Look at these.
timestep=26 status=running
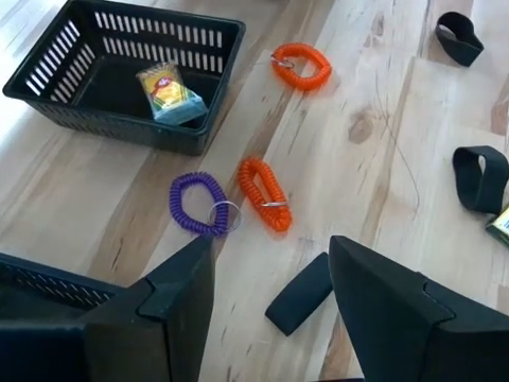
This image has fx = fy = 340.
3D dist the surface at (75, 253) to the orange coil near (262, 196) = 14.1 centimeters
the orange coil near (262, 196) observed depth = 25.2 centimeters
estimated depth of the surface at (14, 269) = 19.1 centimeters
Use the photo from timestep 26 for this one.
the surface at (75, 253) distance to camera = 24.0 centimeters
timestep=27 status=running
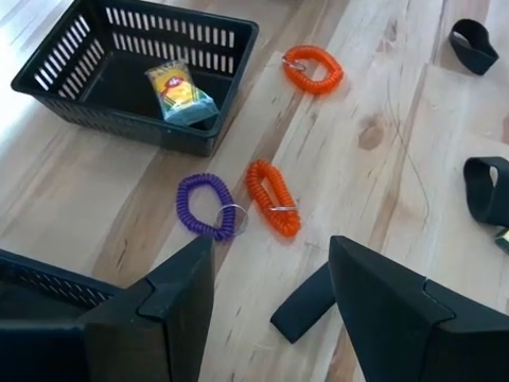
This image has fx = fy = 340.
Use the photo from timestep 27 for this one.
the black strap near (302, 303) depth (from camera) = 21.7 centimeters
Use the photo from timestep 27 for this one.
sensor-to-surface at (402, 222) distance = 25.4 centimeters
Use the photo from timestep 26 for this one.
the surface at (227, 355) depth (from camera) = 21.3 centimeters
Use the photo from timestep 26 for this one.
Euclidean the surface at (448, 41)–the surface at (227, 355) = 32.9 centimeters
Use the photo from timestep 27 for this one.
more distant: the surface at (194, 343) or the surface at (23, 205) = The surface at (23, 205)
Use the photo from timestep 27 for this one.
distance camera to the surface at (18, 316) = 21.6 centimeters
